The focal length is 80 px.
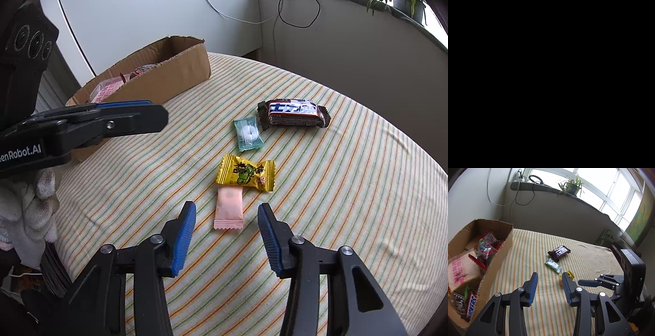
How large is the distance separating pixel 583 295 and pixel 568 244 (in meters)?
0.27

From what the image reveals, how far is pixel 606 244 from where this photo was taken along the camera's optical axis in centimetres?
81.6

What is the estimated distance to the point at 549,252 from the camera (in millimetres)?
235

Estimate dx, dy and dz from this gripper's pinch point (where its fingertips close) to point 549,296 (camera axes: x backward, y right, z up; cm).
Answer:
(-2.6, -0.1, -5.9)

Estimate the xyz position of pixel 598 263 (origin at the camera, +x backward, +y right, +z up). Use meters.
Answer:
(-0.300, 0.213, -0.041)

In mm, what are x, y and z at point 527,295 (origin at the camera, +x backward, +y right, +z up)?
(-71, -23, -42)

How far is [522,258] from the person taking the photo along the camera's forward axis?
201 mm

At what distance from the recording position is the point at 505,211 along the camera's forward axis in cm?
51.2

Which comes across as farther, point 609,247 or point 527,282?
point 609,247

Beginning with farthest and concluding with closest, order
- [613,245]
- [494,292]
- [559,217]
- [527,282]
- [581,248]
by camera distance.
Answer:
[613,245]
[559,217]
[581,248]
[494,292]
[527,282]

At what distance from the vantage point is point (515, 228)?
25.43 inches

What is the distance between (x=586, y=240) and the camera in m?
0.89

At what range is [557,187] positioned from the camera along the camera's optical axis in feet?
3.12

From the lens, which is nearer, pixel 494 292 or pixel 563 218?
pixel 494 292

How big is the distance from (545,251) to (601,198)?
1.77m

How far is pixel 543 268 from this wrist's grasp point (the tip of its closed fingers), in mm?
74

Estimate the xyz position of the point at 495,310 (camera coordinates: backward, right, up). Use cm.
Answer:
(-4.2, -4.7, -4.8)

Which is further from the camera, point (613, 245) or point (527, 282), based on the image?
point (613, 245)

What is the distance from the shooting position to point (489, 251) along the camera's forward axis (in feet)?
0.39

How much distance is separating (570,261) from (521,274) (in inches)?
6.11

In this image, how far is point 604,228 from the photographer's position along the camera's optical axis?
76.3 centimetres

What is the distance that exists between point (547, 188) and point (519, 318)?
66.5 cm

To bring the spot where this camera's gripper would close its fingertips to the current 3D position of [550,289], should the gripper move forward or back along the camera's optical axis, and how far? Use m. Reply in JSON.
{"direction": "forward", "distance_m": 0.038}

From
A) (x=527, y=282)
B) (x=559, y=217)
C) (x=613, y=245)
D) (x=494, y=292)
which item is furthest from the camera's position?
(x=613, y=245)

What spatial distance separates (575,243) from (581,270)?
14.1cm

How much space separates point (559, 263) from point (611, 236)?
951 millimetres

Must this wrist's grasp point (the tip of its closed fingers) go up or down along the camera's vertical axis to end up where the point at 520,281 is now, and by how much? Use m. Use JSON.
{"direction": "down", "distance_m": 0.027}
